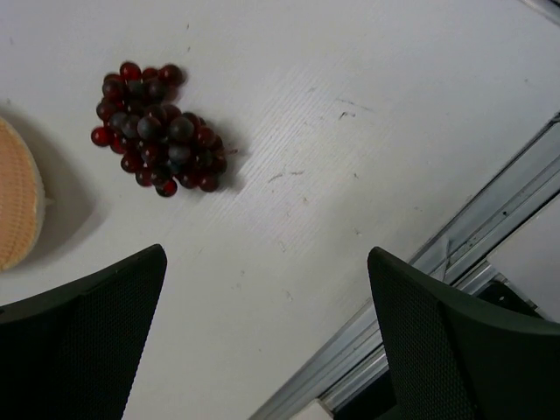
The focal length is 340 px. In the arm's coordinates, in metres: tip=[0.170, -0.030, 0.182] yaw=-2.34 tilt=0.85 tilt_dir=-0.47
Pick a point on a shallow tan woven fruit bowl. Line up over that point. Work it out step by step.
Shallow tan woven fruit bowl: at (22, 192)
Going straight down, the gripper lands at: (332, 218)
Gap right in the picture ≈ -0.346 m
Gap up in the picture ≈ 0.020 m
Picture right, in the arm's axes = (cos(yaw), sin(yaw)) = (cos(-2.34), sin(-2.34)) = (-0.696, -0.718)
Picture up, in the arm's axes = (-sin(yaw), cos(yaw)) = (0.718, -0.696)
Move = gap right × picture right + gap up × picture up = -0.346 × (-0.696, -0.718) + 0.020 × (0.718, -0.696) = (0.255, 0.235) m
Goal = tip + move = (0.170, -0.030) + (0.255, 0.235) = (0.425, 0.205) m
Length of the move = √(0.255² + 0.235²) = 0.347 m
Already lined up (within 0.02 m)? 0.347 ≥ 0.02, so no
